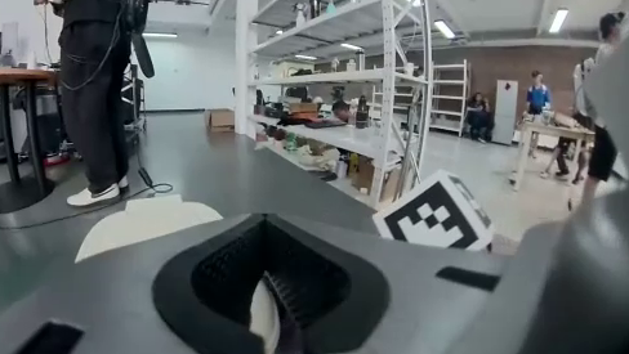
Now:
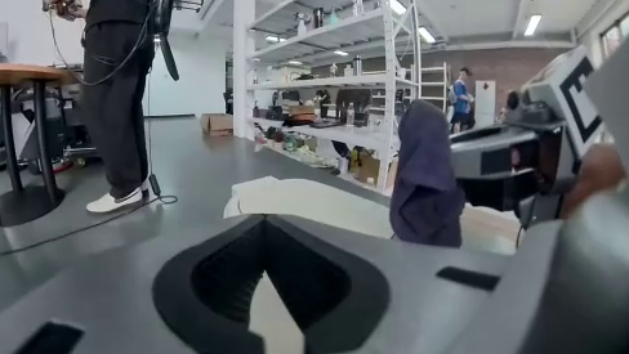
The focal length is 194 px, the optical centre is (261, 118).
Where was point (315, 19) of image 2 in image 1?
[311, 9]
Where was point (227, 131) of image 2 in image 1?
[228, 128]
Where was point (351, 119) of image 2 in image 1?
[352, 119]
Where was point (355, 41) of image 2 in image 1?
[359, 34]
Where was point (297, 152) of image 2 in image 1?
[296, 152]
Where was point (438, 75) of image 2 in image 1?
[457, 73]
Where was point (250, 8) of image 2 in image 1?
[253, 1]
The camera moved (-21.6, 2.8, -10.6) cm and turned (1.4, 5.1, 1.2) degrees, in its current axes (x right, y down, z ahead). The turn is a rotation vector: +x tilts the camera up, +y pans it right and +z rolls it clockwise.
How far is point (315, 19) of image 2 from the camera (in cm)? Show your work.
Match in image 1: (311, 9)
Lens distortion: too large to triangulate
Estimated depth ~ 153.7 cm
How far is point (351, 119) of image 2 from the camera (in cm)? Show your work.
Match in image 1: (352, 119)
Lens distortion: small
With the camera's turn undone = (352, 119) rotated by (-1.4, -5.1, -1.2) degrees = (332, 122)
Disparity in x = 332 - 351 = -19 px
Pixels from centre = 332 - 261 = 71 px
Depth = (focal length * move right - pixels from centre * move ahead) / disparity = (194 * (-21.6) - 71 * (-10.6)) / (-19) = (-4190.4 - (-752.6)) / (-19) = -3437.8 / (-19) = 180.9 cm
